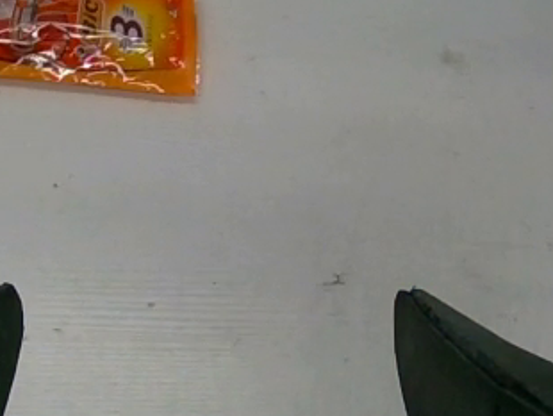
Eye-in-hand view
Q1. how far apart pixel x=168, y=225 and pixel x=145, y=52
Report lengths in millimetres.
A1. 103

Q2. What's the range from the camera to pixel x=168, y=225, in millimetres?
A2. 401

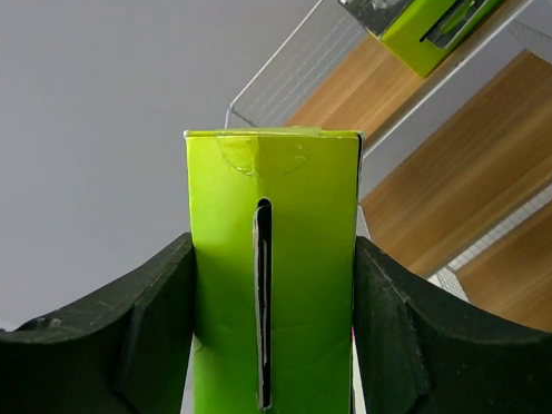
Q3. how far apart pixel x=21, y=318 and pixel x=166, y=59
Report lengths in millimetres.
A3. 620

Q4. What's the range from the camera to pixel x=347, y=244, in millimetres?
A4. 129

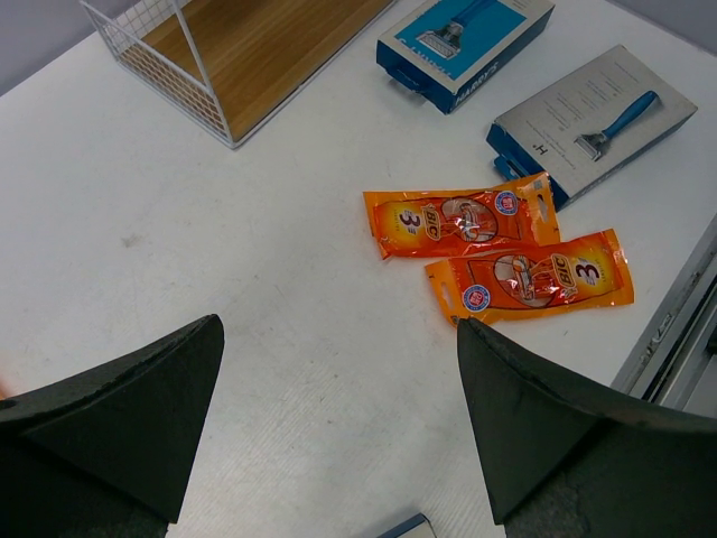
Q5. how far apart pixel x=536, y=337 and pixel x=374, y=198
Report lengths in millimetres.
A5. 201

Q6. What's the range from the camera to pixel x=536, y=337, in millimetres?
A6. 405

